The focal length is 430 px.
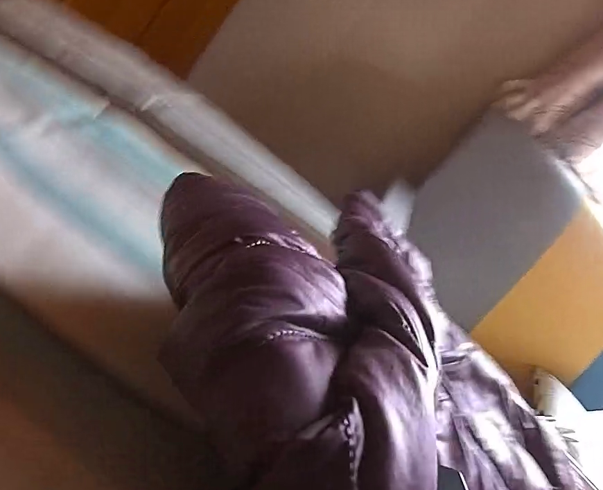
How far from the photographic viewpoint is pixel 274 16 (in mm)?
1403

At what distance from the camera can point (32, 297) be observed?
167 millimetres

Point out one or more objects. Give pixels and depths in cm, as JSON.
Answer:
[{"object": "jacket", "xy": [321, 392], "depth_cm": 8.2}]

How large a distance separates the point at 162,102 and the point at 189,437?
0.362 metres

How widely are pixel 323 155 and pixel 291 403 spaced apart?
4.651 feet

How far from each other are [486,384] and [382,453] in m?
0.230

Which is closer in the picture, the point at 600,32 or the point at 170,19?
the point at 600,32

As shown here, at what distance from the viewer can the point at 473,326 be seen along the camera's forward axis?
1.058 m

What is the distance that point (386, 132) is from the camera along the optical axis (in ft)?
4.490

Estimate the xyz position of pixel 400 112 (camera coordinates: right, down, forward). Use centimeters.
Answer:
(31.0, -44.5, 133.9)

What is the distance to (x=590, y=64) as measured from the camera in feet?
3.124

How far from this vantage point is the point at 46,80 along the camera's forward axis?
33.7 cm

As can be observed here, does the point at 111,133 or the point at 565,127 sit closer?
the point at 111,133

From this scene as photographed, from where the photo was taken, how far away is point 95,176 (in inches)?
10.23

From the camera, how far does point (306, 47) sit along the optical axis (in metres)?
1.393

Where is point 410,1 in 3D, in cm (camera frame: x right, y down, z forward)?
(32.8, -83.4, 123.4)

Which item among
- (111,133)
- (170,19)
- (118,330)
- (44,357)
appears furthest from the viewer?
(170,19)

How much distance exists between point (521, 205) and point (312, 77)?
816 mm
